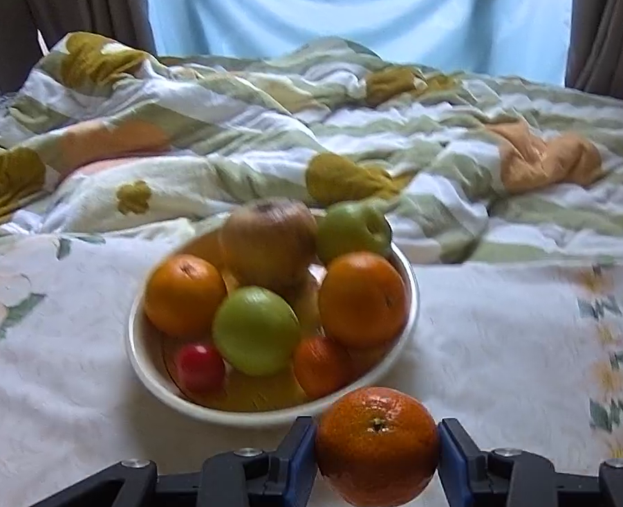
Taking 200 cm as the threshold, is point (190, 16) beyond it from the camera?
No.
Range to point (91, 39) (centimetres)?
Roughly 113.2 cm from the viewpoint.
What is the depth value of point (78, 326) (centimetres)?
38.5 cm or so.
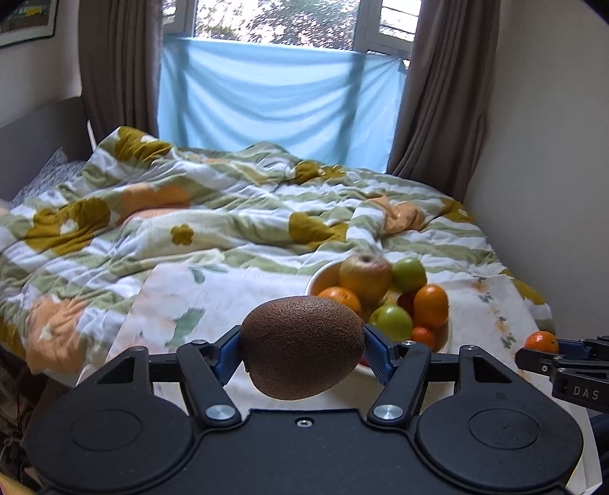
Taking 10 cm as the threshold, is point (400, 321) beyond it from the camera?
Yes.
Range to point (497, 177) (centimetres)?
Roughly 103.2 cm from the viewpoint.
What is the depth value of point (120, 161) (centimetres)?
84.7 cm or so.
